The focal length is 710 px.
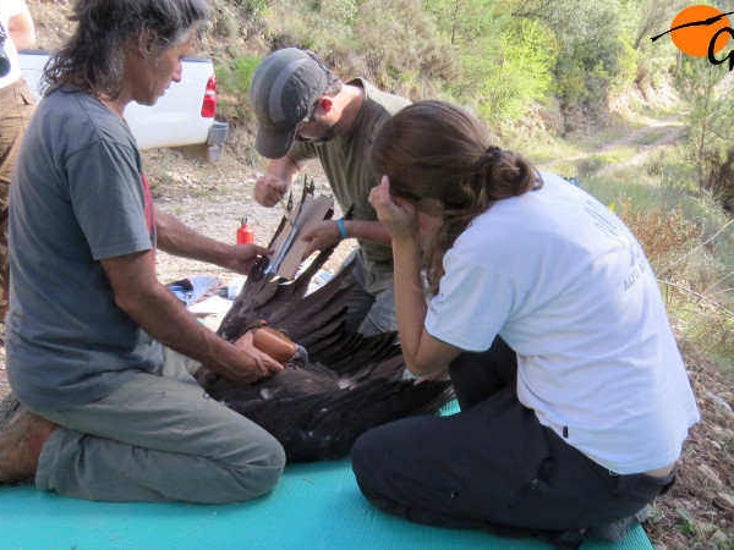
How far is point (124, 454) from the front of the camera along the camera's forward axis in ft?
8.29

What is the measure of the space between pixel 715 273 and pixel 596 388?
19.0 ft

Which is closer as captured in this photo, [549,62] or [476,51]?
[476,51]

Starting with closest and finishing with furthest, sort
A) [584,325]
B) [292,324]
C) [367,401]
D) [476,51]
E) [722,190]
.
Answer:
1. [584,325]
2. [367,401]
3. [292,324]
4. [722,190]
5. [476,51]

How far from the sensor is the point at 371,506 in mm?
2506

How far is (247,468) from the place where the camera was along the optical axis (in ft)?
8.15

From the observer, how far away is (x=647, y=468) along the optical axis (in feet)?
6.53

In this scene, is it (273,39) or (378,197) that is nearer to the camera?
(378,197)

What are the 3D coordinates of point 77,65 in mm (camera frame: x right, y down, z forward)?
(-918, -666, 2262)

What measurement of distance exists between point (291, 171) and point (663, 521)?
2.51 meters

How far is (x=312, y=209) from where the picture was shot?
3.44 m

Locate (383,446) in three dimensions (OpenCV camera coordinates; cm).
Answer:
(6, 57, 235)

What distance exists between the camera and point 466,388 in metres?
2.47

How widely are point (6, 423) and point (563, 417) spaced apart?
1.98 m

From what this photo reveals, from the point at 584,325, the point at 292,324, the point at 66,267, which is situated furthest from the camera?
the point at 292,324

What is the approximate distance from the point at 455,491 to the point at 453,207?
90 cm

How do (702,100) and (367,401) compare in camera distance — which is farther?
(702,100)

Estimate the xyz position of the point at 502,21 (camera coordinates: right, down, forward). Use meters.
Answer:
(4.10, -7.70, 21.30)

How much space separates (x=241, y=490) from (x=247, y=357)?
0.49 m

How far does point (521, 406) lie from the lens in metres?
2.18

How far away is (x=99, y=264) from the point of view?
2331 millimetres

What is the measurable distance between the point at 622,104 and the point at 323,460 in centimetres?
2966

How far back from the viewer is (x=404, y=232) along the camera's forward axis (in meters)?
2.27
